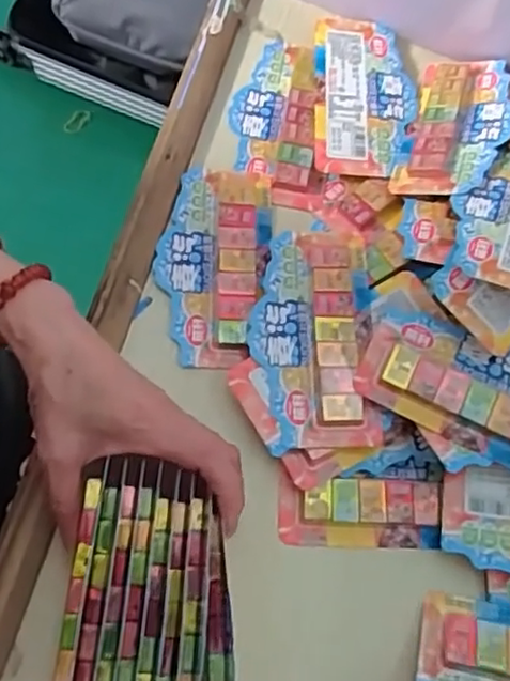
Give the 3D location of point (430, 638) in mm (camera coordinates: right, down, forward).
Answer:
(101, 171, 406)

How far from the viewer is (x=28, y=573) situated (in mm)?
401

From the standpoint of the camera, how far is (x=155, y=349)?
0.451 metres

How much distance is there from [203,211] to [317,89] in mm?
134

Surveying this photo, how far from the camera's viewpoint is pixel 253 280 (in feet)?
1.526

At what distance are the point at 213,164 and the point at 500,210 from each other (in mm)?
204

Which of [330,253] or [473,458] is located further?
[330,253]

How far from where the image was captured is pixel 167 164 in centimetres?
48.1

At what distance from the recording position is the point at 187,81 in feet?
1.711

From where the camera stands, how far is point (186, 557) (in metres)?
0.383

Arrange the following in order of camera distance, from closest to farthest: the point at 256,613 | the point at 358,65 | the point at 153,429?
the point at 153,429, the point at 256,613, the point at 358,65

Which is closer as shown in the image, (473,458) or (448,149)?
(473,458)

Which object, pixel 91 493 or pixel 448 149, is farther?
pixel 448 149

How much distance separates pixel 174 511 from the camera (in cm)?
38.9

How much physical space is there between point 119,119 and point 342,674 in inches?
40.96

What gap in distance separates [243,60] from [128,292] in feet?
0.693

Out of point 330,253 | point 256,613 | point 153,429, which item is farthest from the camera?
point 330,253

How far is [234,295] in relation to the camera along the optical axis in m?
0.463

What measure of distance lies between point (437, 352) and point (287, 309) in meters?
0.100

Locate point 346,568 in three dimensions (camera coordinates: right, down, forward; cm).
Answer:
(5.5, 13.6, 42.3)

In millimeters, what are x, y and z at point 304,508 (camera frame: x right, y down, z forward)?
(30, 102, 428)

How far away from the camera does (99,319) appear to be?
0.442 meters

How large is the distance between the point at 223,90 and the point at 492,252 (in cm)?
23.5
